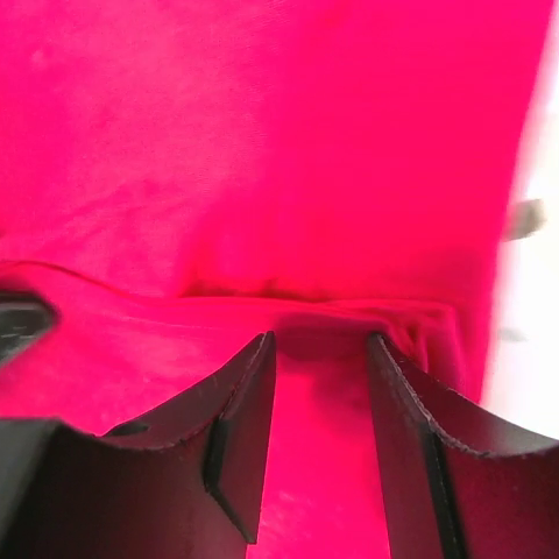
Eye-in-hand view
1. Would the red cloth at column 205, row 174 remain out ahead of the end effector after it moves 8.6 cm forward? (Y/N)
N
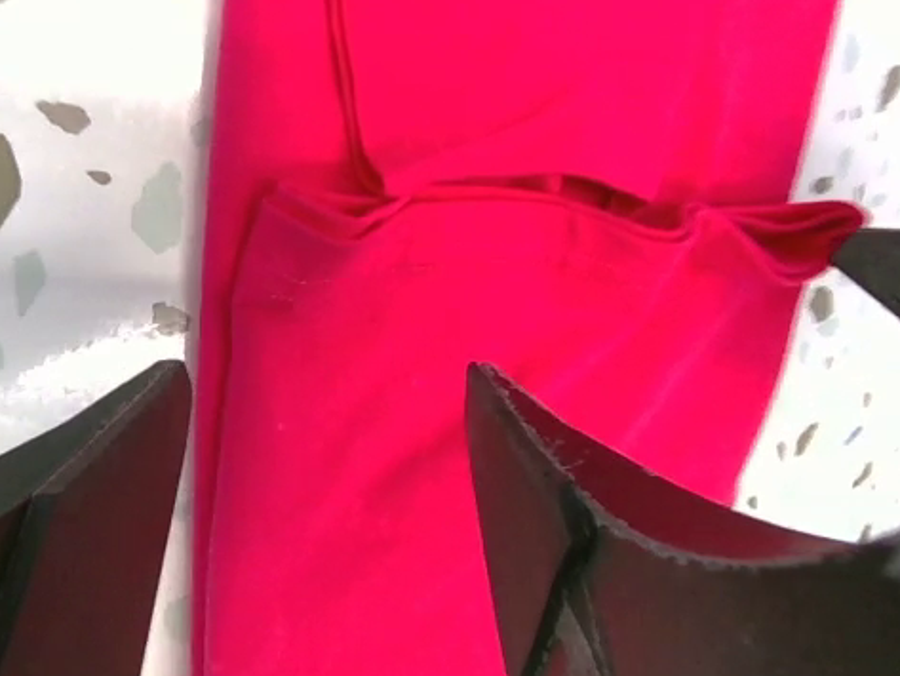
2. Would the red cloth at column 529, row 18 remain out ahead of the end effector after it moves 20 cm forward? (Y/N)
N
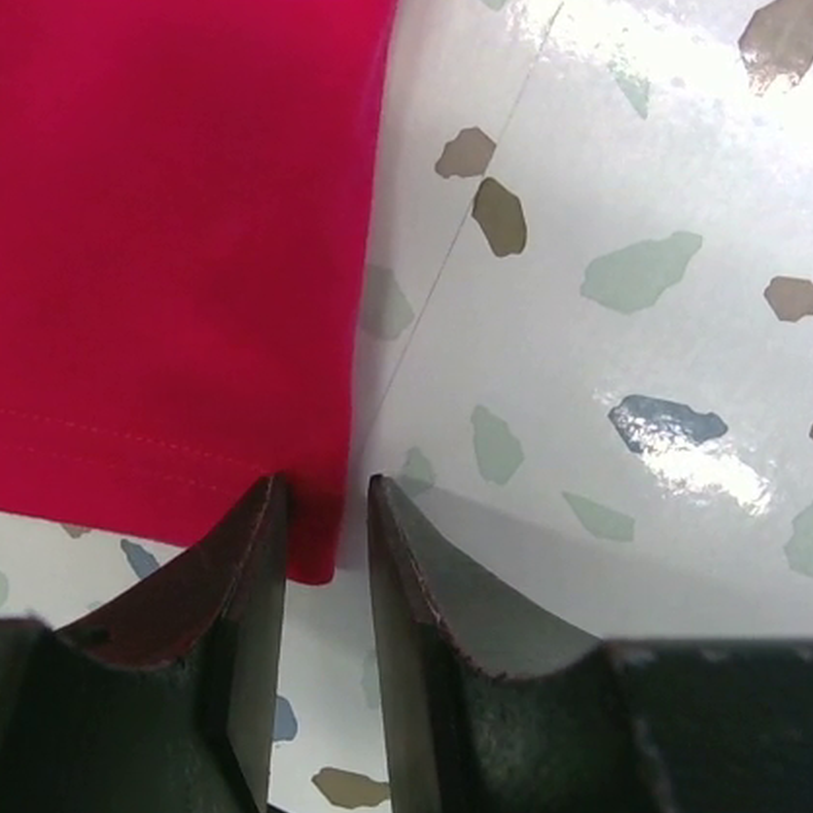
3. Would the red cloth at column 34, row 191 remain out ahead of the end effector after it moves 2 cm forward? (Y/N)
Y
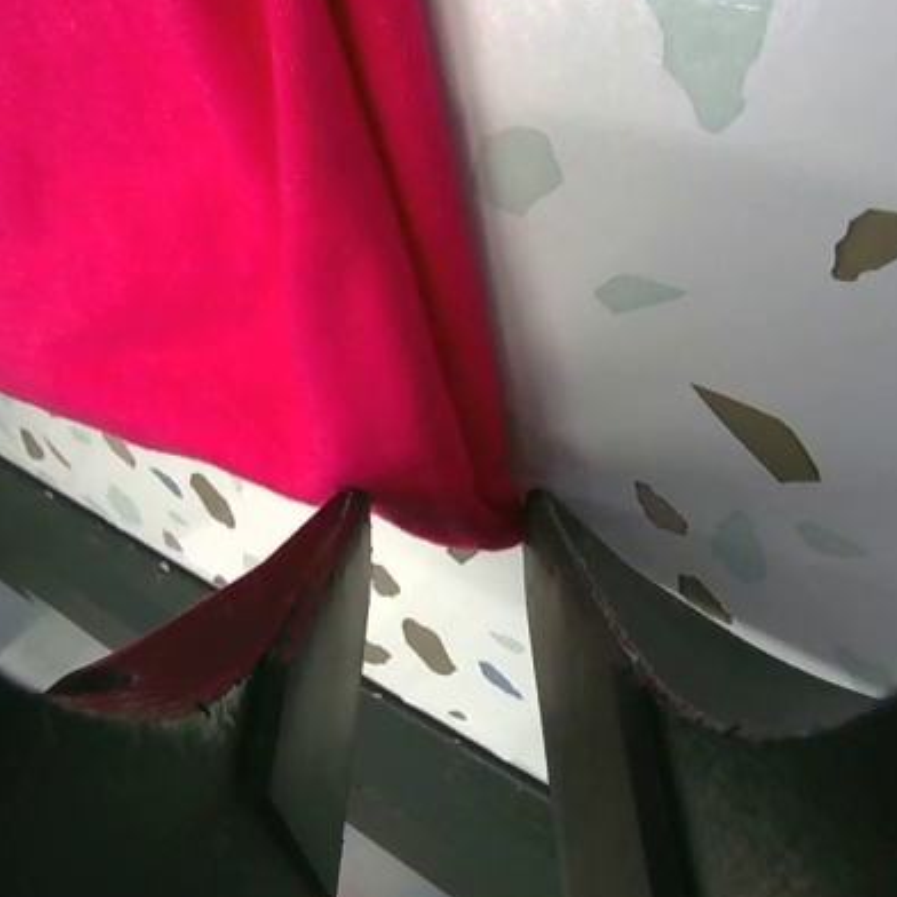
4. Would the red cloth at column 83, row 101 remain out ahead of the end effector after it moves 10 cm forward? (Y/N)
N
